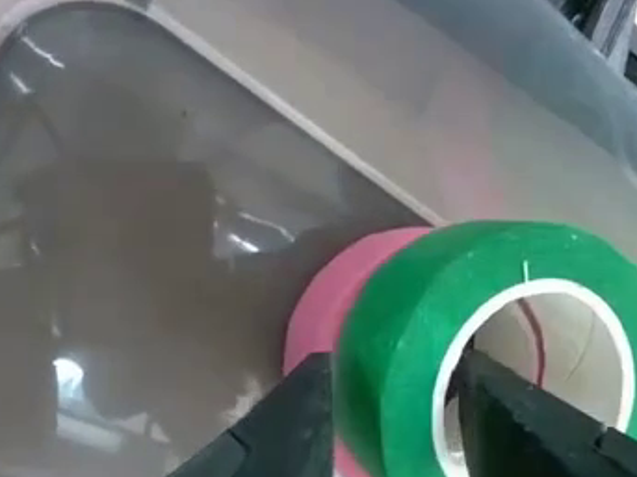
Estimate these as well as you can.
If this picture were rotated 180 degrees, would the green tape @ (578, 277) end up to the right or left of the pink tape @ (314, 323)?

Left

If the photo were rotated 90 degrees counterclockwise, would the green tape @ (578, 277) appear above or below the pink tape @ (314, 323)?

Above

